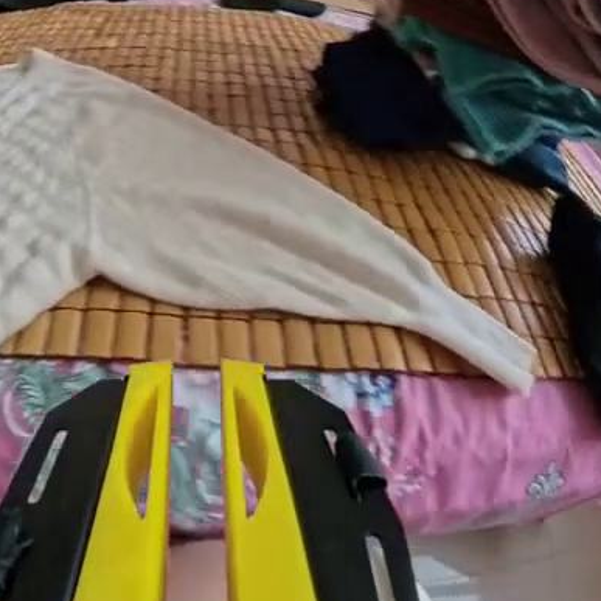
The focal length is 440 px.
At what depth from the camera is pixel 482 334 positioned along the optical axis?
41.7cm

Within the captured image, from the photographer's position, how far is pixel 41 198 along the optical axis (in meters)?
0.371

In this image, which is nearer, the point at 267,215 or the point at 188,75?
the point at 267,215

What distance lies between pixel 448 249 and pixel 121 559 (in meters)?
0.489

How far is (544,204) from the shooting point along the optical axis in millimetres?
655

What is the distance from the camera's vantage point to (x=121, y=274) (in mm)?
347

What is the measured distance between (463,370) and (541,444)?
10.9cm

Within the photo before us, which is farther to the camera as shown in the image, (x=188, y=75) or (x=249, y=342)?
(x=188, y=75)

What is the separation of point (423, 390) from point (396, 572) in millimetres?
320

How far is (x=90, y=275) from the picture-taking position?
339 millimetres

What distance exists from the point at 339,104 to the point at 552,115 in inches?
11.27

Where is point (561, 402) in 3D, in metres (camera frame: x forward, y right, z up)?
(0.406, 0.271, -0.093)

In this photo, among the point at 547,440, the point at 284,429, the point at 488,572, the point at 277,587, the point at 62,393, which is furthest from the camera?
the point at 488,572

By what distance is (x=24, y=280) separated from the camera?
0.309 meters

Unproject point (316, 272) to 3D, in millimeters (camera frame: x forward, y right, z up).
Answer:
(406, 15, 26)

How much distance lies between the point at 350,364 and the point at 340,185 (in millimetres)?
240

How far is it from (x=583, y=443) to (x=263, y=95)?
1.985 ft

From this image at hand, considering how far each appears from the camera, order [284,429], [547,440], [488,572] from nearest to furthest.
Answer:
[284,429], [547,440], [488,572]

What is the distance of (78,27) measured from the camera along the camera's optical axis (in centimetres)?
71.5

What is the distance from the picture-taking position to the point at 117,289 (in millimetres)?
343

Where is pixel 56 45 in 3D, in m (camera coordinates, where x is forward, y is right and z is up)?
(0.644, -0.407, 0.482)

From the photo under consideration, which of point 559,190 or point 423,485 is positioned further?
point 559,190

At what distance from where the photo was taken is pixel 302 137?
568 millimetres
